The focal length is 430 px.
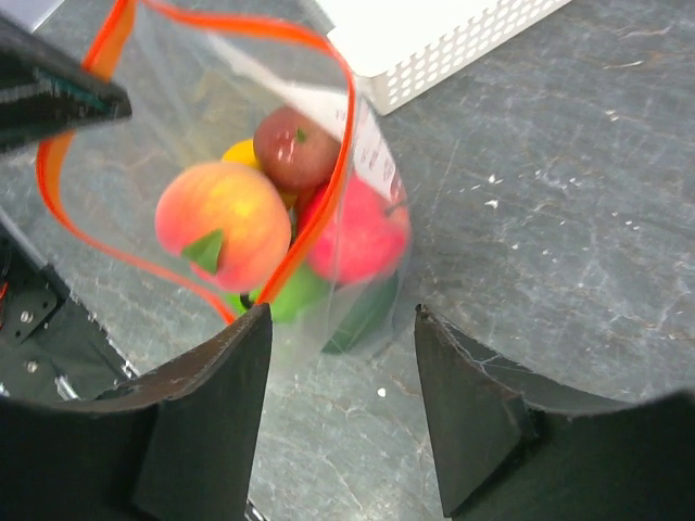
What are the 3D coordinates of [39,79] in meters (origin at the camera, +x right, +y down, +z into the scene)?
(-0.129, -0.076, 0.176)

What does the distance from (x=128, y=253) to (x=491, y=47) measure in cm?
43.3

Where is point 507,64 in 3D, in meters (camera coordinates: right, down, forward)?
(0.164, -0.201, 0.429)

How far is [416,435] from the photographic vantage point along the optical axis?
363 millimetres

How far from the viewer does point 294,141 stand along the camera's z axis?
260 millimetres

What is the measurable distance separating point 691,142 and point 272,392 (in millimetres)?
446

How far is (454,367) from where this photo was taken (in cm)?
9.7

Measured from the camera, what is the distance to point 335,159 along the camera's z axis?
270mm

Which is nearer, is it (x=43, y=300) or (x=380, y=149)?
(x=380, y=149)

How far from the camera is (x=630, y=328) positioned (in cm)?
35.5

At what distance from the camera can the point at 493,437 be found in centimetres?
7.2

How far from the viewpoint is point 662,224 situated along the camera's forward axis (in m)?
0.370

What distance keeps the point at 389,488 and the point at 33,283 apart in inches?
16.55

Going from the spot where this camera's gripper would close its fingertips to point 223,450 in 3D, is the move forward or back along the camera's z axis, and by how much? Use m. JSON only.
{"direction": "back", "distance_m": 0.057}

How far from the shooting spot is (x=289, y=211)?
0.283 m

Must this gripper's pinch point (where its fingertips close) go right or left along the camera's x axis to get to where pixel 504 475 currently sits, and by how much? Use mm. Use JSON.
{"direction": "right", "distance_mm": 27}

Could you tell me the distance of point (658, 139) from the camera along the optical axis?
38.7 centimetres

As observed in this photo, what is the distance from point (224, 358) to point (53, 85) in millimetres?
163

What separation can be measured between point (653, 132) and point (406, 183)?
23.1 centimetres

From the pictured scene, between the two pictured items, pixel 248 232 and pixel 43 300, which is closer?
pixel 248 232

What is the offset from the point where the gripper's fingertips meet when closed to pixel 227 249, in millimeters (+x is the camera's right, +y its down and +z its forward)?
(-63, -24, 79)

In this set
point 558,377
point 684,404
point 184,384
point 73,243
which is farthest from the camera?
point 73,243

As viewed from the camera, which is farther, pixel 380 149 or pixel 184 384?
pixel 380 149

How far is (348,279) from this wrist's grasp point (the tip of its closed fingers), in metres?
0.139

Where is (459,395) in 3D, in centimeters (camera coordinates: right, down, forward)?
(2.5, 2.9, 9.2)

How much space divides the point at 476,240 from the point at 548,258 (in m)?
0.065

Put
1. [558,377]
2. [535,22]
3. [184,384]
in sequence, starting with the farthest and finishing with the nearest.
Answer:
[535,22] > [558,377] > [184,384]
